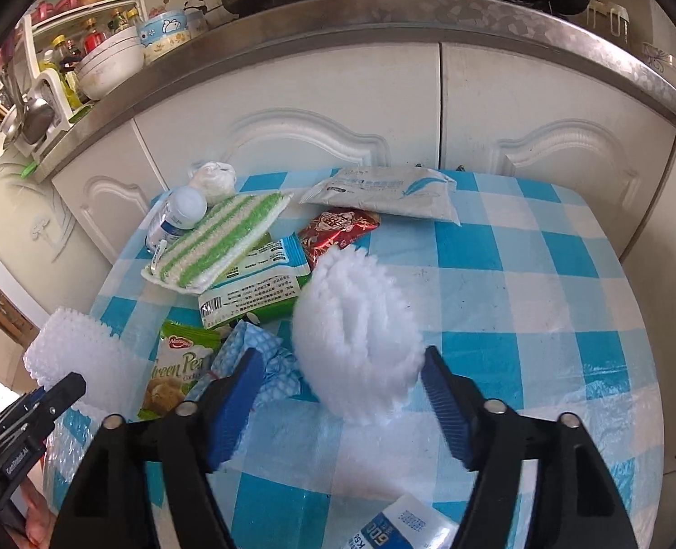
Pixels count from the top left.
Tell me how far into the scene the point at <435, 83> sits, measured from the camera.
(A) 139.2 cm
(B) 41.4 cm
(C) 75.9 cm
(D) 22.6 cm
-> (D) 22.6 cm
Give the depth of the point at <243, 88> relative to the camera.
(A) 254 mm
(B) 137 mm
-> (A) 254 mm
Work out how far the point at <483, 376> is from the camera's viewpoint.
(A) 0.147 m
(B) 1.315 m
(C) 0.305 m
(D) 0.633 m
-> (A) 0.147 m
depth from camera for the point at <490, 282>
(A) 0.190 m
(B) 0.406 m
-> (A) 0.190 m
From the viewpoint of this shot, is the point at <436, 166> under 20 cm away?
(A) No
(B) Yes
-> (A) No
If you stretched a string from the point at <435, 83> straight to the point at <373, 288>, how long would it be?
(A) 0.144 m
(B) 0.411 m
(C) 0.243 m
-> (C) 0.243 m
